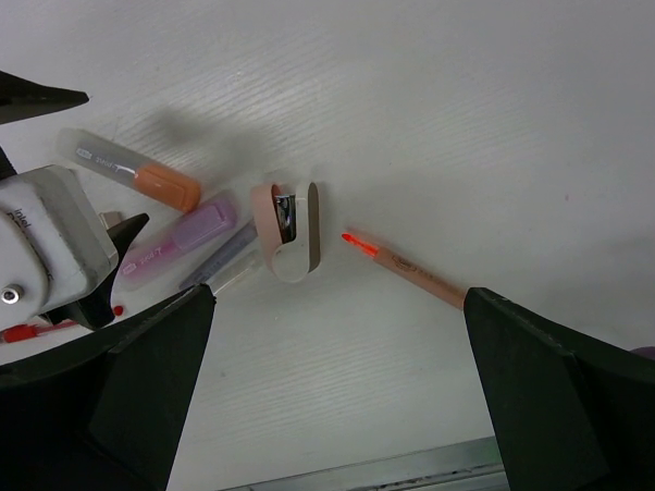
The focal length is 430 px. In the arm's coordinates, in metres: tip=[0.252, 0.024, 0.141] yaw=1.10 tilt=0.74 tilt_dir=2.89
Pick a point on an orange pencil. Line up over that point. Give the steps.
Orange pencil: at (384, 256)
Spot straight below the gripper: (381, 238)
Gap right in the picture: about 0.003 m
Gap up in the picture: about -0.011 m
Picture right, in the arm's axes = (cos(yaw), sin(yaw)) = (cos(1.10), sin(1.10)) = (0.454, 0.891)
Picture up, in the arm's axes = (-sin(yaw), cos(yaw)) = (-0.891, 0.454)
Move = gap right * picture right + gap up * picture up = 0.003 * (0.454, 0.891) + (-0.011) * (-0.891, 0.454) = (0.011, -0.002) m
Target = tip + move = (0.252, 0.024) + (0.011, -0.002) = (0.263, 0.022) m
Length of the move = sqrt(0.011^2 + (-0.002)^2) = 0.011 m
Lined up before the move (within 0.02 m)? 0.011 < 0.02, so yes
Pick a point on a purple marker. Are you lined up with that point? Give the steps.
Purple marker: at (195, 229)
Spot straight below the gripper: (381, 238)
Gap right in the picture: about -0.126 m
Gap up in the picture: about 0.005 m
Picture right, in the arm's axes = (cos(yaw), sin(yaw)) = (cos(1.10), sin(1.10)) = (0.454, 0.891)
Picture up, in the arm's axes = (-sin(yaw), cos(yaw)) = (-0.891, 0.454)
Move = gap right * picture right + gap up * picture up = -0.126 * (0.454, 0.891) + 0.005 * (-0.891, 0.454) = (-0.062, -0.110) m
Target = tip + move = (0.252, 0.024) + (-0.062, -0.110) = (0.190, -0.086) m
Length of the move = sqrt((-0.062)^2 + (-0.110)^2) = 0.126 m
Lined up (within 0.02 m)? 0.126 >= 0.02, so no
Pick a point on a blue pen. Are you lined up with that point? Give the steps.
Blue pen: at (226, 253)
Spot straight below the gripper: (381, 238)
Gap right in the picture: about -0.107 m
Gap up in the picture: about -0.012 m
Picture right, in the arm's axes = (cos(yaw), sin(yaw)) = (cos(1.10), sin(1.10)) = (0.454, 0.891)
Picture up, in the arm's axes = (-sin(yaw), cos(yaw)) = (-0.891, 0.454)
Move = gap right * picture right + gap up * picture up = -0.107 * (0.454, 0.891) + (-0.012) * (-0.891, 0.454) = (-0.038, -0.101) m
Target = tip + move = (0.252, 0.024) + (-0.038, -0.101) = (0.214, -0.077) m
Length of the move = sqrt((-0.038)^2 + (-0.101)^2) = 0.108 m
Lined up (within 0.02 m)? 0.108 >= 0.02, so no
